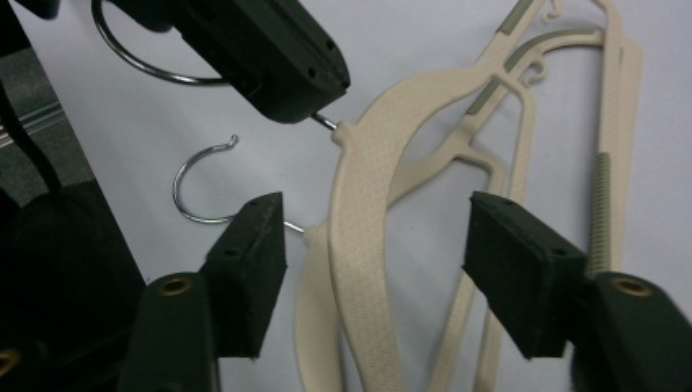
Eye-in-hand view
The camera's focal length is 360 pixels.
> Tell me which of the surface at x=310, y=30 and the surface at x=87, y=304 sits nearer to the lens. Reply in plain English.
Of the two, the surface at x=310, y=30 and the surface at x=87, y=304, the one nearest the camera is the surface at x=310, y=30.
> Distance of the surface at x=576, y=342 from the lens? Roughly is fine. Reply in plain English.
In this image, the depth of the surface at x=576, y=342 is roughly 7 centimeters.
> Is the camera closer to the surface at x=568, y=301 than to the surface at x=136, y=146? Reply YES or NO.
YES
